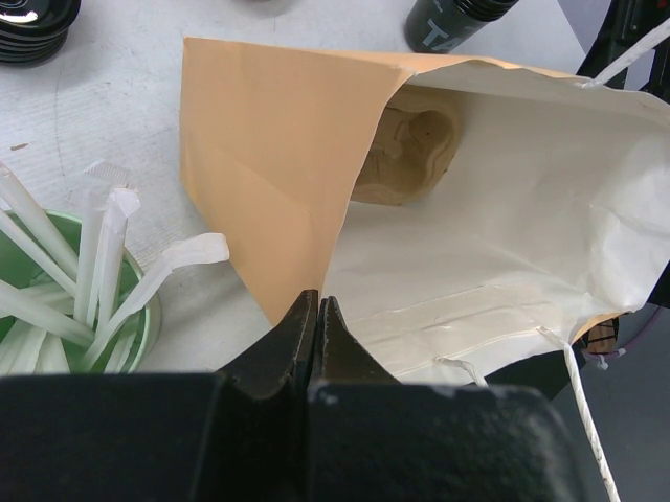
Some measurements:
Question: Is the camera more than 10 inches away from the spot at pixel x=496, y=44?
Answer: Yes

Question: How far off is the spot at pixel x=625, y=161 from whoever took this picture? Give it in inches. No need to be exact. Don't use digits.
Answer: Ten inches

Question: Which has the lower depth value, the spot at pixel x=119, y=237 or the spot at pixel x=136, y=265?
Answer: The spot at pixel x=119, y=237

Question: Work out how far the spot at pixel x=136, y=265 is from the spot at pixel x=621, y=209. Give it in inches. No need to be exact. Don't use digits.
Answer: Twelve inches

Question: What is the depth value of the spot at pixel x=402, y=243? Give it in inches. No need to be exact. Don't use digits.
Answer: Fourteen inches

Question: Tell me the distance from the viewpoint to the spot at pixel x=621, y=209. Give it in inches. No need to be exact. Don't use digits.
Answer: Ten inches

